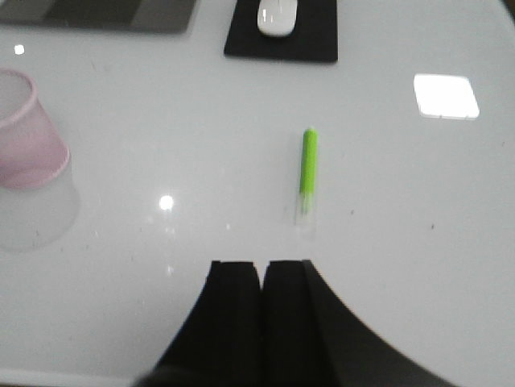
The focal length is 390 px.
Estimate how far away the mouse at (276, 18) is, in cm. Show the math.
Actual size: about 5.3 cm
Edges: (257, 18), (295, 18)
Size in pixels = 295 - 257 = 38 px
Depth = focal length * actual size / size in pixels = 390 * 5.3 / 38 = 54.4 cm
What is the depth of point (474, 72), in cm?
51.2
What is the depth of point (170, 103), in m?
0.489
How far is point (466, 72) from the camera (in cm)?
51.1
